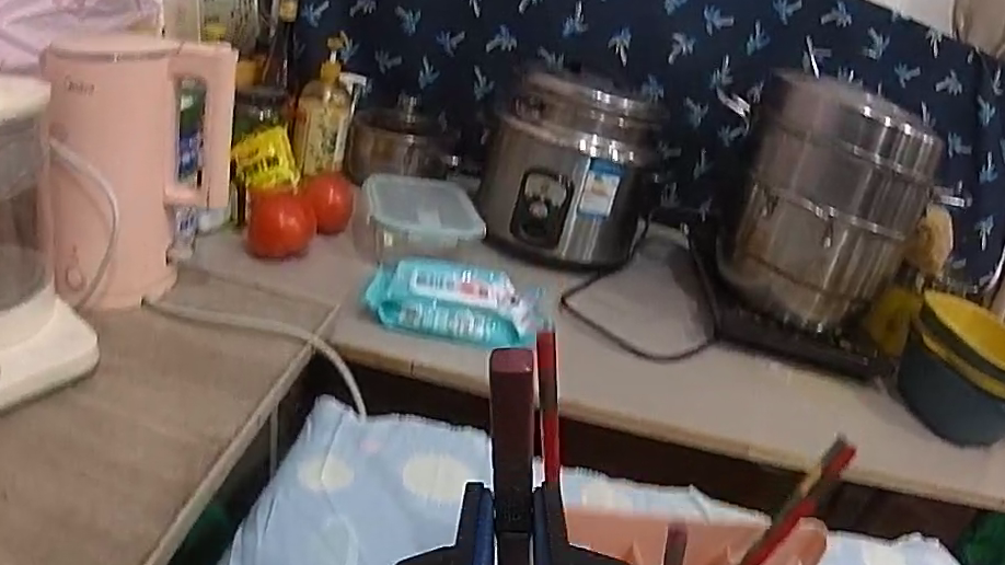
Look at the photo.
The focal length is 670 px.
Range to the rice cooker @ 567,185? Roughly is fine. roughly 87 centimeters
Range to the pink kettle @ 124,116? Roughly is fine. roughly 48 centimeters
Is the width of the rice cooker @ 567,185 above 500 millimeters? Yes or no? no
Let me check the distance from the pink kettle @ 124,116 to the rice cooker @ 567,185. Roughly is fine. roughly 56 centimeters
